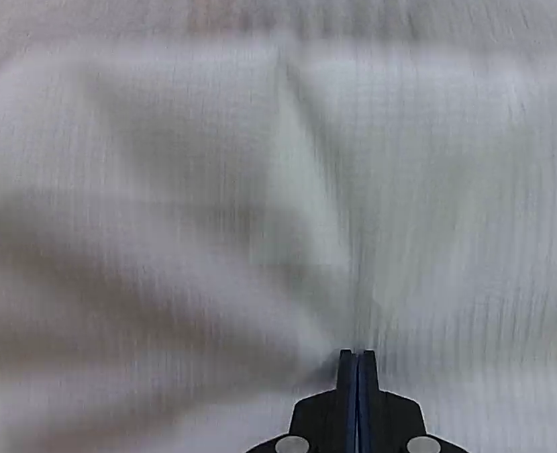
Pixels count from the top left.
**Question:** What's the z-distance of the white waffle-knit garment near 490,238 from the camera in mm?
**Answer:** 103 mm

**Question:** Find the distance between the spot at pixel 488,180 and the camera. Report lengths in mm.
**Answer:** 102 mm

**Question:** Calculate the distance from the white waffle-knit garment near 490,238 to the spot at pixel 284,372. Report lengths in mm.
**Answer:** 71 mm

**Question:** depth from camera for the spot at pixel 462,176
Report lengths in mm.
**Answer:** 103 mm

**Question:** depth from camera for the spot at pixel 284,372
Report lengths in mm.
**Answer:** 116 mm

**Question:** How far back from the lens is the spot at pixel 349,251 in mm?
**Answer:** 109 mm

